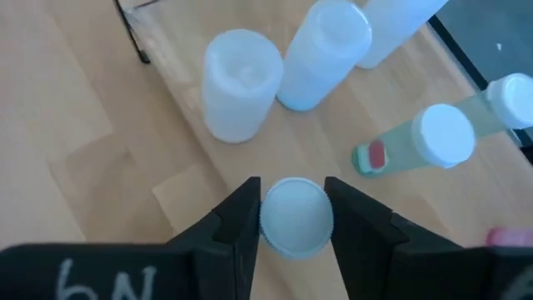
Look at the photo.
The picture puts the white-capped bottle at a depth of nine centimetres.
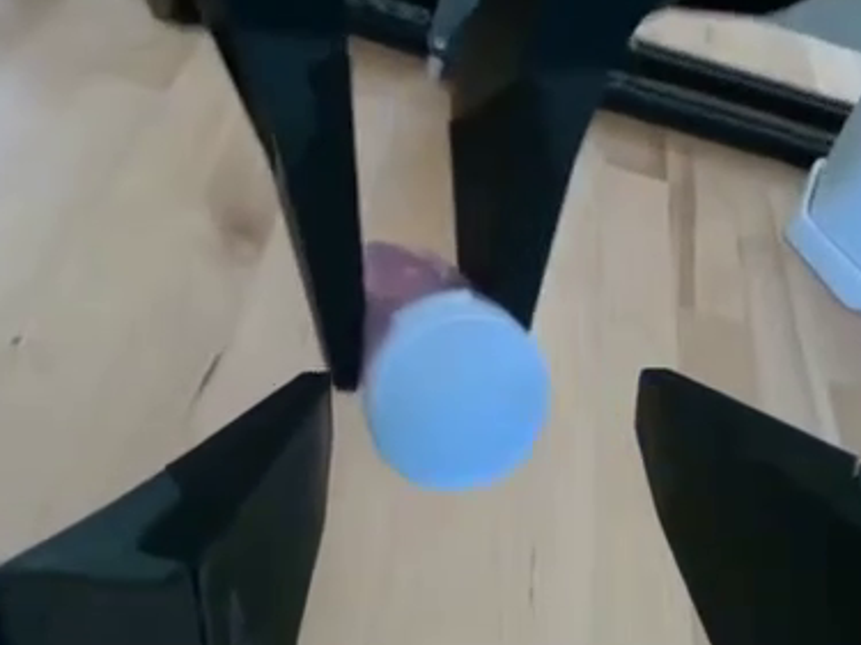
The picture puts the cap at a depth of ten centimetres.
